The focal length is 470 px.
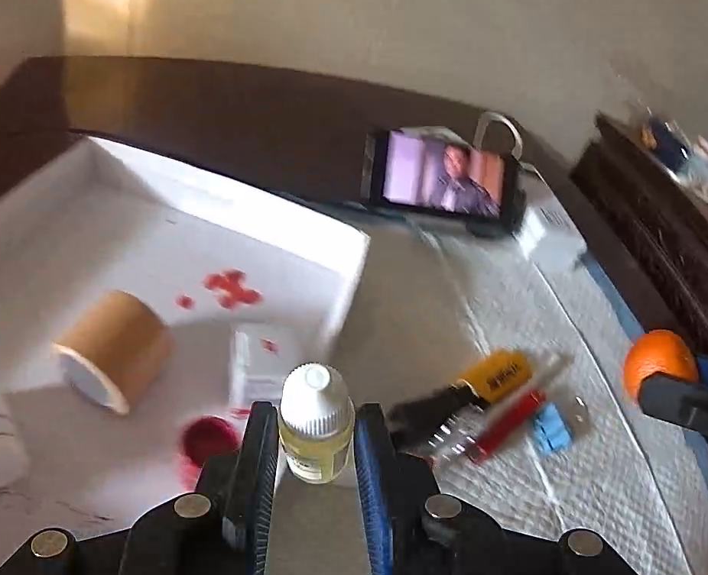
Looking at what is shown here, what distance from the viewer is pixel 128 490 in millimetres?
204

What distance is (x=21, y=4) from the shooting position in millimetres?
492

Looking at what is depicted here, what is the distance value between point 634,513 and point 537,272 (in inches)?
10.16

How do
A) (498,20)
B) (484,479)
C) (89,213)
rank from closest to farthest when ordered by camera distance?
(484,479)
(89,213)
(498,20)

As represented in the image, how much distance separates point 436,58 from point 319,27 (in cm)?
21.3

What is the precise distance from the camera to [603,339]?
1.374 feet

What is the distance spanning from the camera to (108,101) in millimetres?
473

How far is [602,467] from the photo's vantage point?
30.6 centimetres

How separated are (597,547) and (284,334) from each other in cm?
19.7

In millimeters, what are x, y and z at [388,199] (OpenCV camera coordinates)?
(31, -80, 422)

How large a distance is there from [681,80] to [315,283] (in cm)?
106.7

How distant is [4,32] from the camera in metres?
0.510

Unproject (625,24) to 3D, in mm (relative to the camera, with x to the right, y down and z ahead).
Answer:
(558, -531, 725)

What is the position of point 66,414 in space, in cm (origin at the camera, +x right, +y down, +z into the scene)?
(-15.8, 7.0, 21.9)

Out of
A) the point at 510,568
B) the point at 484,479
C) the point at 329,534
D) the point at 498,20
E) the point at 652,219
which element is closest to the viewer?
the point at 510,568

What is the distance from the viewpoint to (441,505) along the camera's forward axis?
8.0 centimetres

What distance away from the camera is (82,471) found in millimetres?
201

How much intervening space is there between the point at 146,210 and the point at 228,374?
6.75 inches

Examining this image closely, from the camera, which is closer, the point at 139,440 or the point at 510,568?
the point at 510,568

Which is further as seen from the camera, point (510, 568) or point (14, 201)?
point (14, 201)

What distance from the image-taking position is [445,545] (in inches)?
2.93

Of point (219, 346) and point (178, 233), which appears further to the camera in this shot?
point (178, 233)

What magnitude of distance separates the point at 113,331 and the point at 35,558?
0.175m
